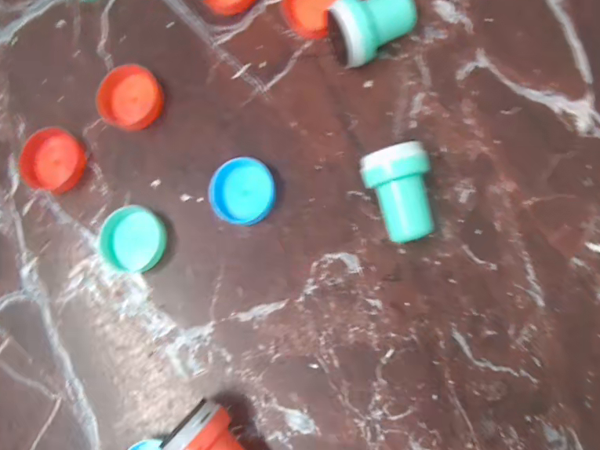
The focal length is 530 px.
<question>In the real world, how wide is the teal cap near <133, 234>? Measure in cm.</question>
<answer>2.7</answer>
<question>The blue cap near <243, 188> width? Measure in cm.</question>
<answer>2.9</answer>
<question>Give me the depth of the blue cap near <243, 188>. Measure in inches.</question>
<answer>9.1</answer>
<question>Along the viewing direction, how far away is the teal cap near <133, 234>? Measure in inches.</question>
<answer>9.1</answer>
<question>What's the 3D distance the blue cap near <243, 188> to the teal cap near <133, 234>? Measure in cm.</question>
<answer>5.1</answer>
